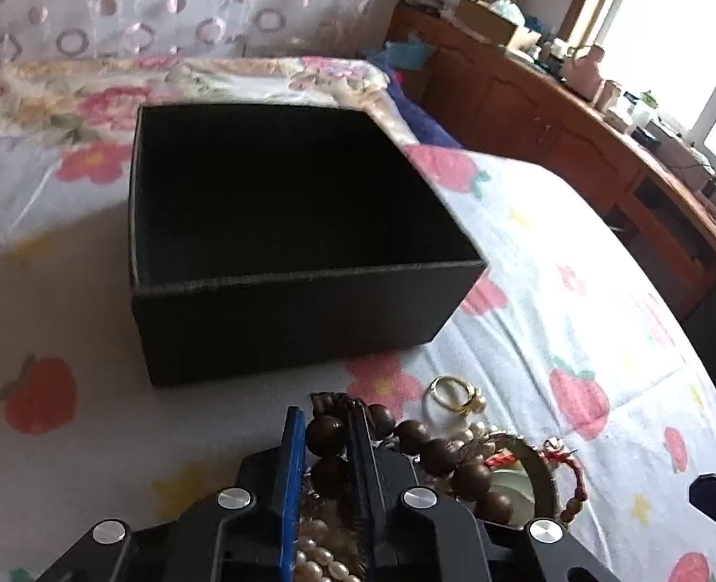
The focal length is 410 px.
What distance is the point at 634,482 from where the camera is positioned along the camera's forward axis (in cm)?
17.4

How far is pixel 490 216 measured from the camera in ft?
0.981

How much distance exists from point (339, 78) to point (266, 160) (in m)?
1.072

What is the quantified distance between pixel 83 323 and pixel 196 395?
0.061 m

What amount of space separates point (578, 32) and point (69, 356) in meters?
2.156

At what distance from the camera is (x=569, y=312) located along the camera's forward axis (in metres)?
0.252

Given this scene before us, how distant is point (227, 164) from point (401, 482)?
180 millimetres

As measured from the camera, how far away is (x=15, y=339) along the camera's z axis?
0.127 metres

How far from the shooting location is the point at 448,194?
30.0 centimetres

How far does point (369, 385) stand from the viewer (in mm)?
169

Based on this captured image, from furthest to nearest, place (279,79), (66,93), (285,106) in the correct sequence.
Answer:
(279,79), (66,93), (285,106)

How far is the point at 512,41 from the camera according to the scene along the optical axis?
1.375m

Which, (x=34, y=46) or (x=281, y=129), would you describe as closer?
(x=281, y=129)

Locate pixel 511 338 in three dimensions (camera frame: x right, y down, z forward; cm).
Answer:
(8.6, 2.6, 21.6)

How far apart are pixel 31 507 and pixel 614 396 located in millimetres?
300

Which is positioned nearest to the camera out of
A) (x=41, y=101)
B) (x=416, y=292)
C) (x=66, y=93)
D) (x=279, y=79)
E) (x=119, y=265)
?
(x=416, y=292)

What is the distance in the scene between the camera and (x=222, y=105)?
0.183 meters

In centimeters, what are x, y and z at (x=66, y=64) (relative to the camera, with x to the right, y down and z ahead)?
(-83.5, -69.6, 83.4)

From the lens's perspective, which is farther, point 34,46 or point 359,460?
point 34,46

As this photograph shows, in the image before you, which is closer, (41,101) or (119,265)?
(119,265)

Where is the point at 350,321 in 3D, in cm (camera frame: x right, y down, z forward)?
(-0.3, 1.1, 14.8)

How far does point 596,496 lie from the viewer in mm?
163

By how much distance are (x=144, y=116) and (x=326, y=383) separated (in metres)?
0.153
